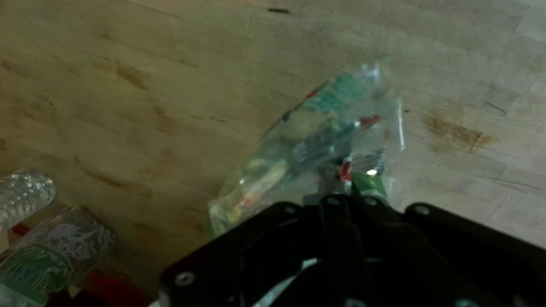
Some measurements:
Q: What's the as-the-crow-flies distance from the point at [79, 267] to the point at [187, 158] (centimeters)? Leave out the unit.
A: 21.6
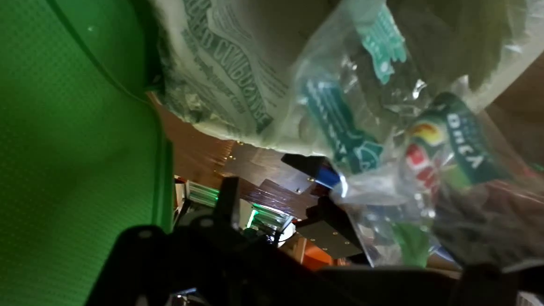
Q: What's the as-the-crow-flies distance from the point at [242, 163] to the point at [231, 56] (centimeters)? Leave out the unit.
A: 15.6
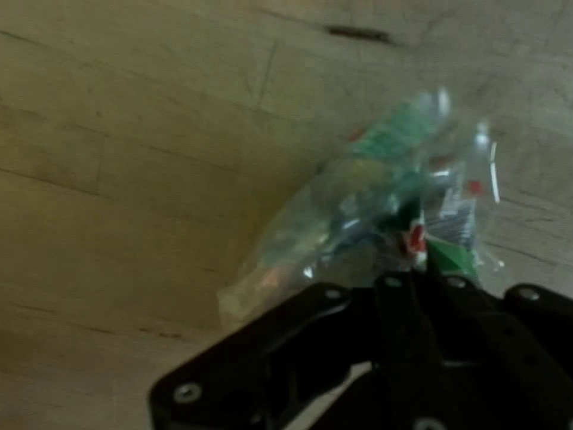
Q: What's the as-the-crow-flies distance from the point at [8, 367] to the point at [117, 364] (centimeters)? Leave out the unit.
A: 4.7
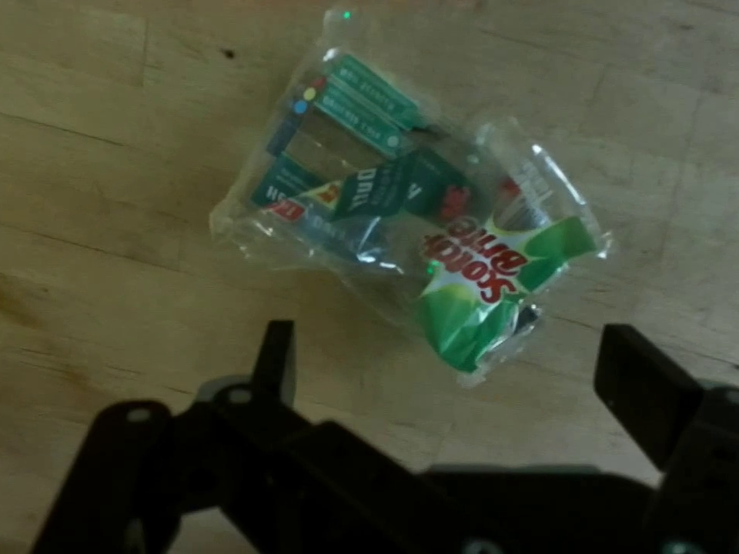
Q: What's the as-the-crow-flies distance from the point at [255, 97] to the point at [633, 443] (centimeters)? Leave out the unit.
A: 21.3
